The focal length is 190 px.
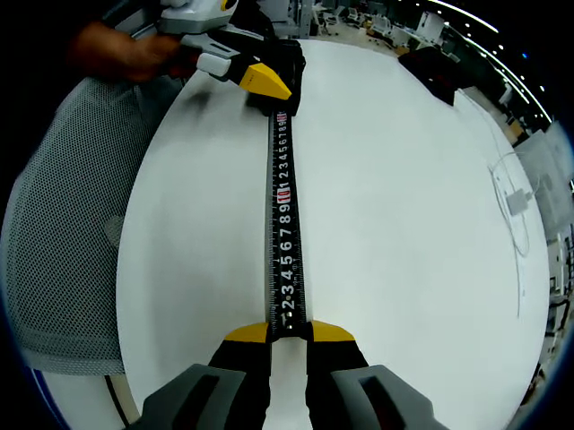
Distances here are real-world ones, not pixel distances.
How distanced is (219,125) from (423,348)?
12.47 inches

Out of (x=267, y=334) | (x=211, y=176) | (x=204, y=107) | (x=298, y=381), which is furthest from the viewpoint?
(x=204, y=107)

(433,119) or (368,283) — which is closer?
(368,283)

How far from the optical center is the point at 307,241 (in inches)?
5.69

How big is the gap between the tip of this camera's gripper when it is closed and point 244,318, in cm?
3.7

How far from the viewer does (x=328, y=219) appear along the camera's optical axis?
0.494 feet

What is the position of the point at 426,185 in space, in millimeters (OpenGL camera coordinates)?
(152, 46, -166)

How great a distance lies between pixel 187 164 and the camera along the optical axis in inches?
6.63

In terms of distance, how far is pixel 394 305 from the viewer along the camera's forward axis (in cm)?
12.9

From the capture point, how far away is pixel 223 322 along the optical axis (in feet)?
0.41

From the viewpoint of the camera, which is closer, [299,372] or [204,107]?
[299,372]

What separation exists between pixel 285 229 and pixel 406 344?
14.4 centimetres

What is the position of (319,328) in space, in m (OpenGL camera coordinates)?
(0.017, -0.055, -0.093)

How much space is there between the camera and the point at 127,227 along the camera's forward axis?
0.14 metres

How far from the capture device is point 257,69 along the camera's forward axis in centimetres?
12.9

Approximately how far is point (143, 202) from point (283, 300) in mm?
168

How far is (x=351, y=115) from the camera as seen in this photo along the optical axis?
7.70 inches

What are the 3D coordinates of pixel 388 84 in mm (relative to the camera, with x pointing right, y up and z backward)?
(178, 256, -231)

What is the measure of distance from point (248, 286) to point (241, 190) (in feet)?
0.26

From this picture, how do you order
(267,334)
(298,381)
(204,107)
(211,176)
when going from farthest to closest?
(204,107)
(211,176)
(298,381)
(267,334)

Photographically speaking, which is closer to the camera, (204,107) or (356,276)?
(356,276)

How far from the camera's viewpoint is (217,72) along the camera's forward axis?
0.13 metres

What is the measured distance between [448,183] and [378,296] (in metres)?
0.17

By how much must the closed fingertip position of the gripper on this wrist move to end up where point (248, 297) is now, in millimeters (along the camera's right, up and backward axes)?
(-33, 10, -5)

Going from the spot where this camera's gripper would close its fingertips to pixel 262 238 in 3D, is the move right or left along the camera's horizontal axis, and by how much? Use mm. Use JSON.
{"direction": "left", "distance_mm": 24}

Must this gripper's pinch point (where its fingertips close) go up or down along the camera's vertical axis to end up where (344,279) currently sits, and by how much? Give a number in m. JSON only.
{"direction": "up", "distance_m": 0.022}

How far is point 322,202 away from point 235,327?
120mm
